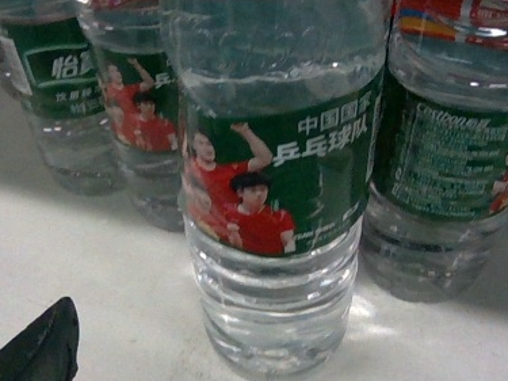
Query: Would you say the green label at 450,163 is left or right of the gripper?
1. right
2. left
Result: 1.
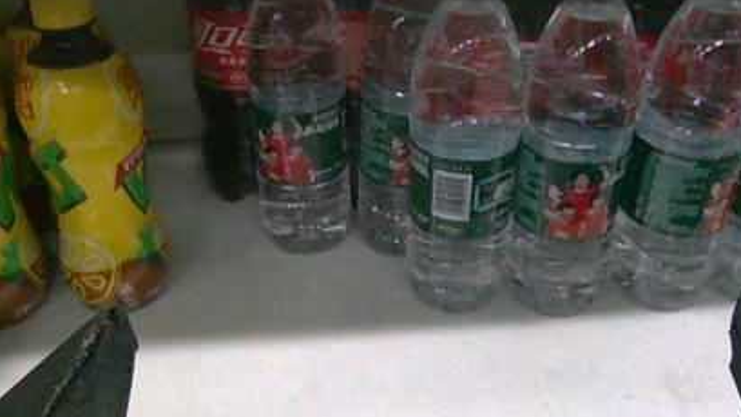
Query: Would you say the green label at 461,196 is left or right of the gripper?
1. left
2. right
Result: 2.
